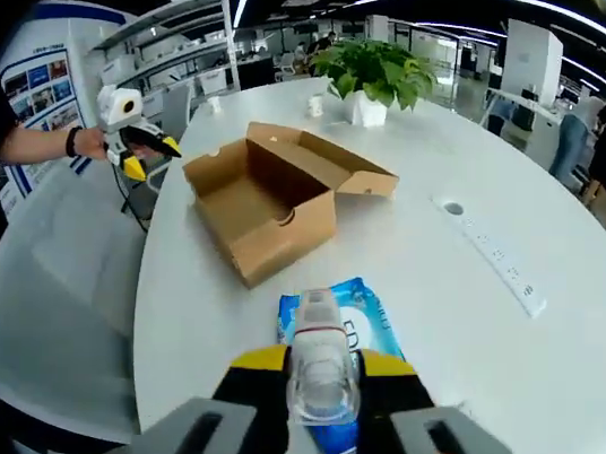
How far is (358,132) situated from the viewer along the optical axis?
664 millimetres

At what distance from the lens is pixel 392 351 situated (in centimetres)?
20.2

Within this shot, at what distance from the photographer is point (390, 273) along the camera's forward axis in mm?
310

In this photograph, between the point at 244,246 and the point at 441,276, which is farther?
the point at 441,276

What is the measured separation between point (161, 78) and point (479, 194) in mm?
3969

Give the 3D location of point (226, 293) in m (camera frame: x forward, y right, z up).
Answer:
(0.315, -0.109, -0.092)

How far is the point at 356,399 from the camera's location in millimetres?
71

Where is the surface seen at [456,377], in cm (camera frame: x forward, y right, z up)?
(19.0, 17.2, -17.3)

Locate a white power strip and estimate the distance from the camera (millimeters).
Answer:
(505, 269), 278 millimeters

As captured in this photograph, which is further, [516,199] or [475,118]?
[475,118]

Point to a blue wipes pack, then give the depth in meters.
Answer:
(371, 321), 0.227 meters

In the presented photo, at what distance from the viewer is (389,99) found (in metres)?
0.578

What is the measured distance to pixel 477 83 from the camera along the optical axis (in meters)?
3.669

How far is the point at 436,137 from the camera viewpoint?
0.634 m

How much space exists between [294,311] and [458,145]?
2.279 feet

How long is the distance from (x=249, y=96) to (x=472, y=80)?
18.291ft

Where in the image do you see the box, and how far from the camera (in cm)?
[263, 200], 44.8 cm

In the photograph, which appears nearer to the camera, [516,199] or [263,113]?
[516,199]

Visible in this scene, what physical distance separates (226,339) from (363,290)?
7.04 inches

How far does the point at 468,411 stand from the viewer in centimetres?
15.5
